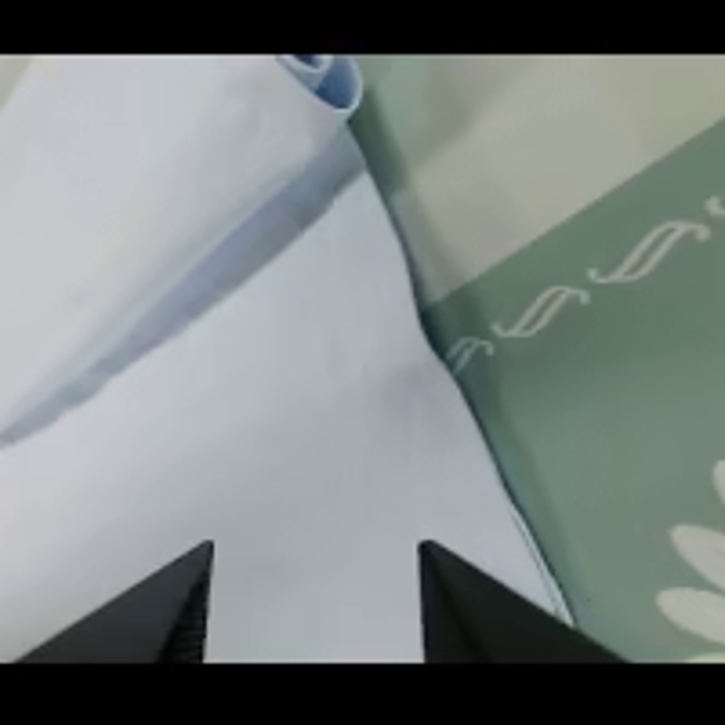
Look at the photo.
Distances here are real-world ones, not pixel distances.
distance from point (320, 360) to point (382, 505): 5.8 cm
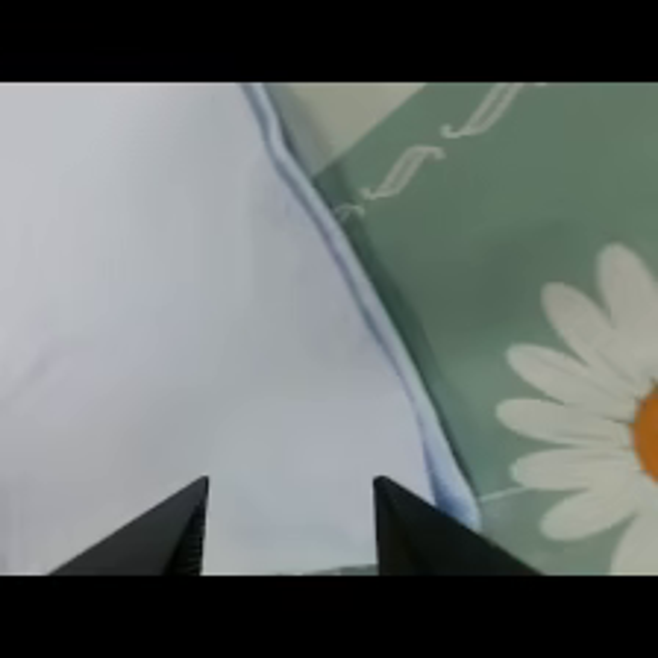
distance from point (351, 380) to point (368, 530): 6.6 cm
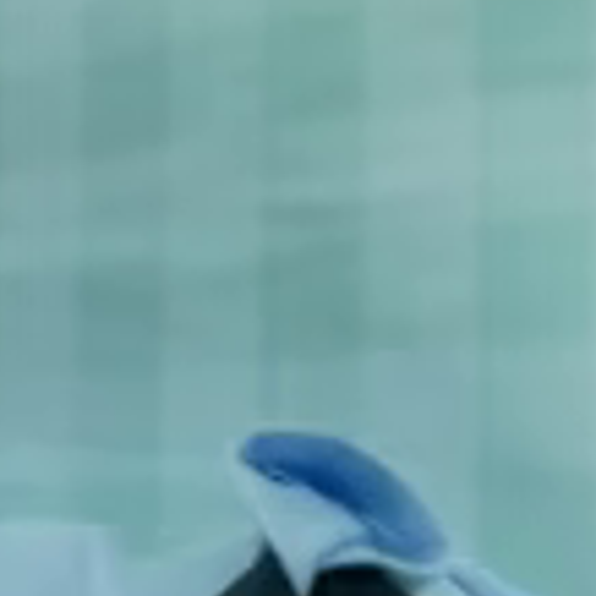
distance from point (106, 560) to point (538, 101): 22.5 cm
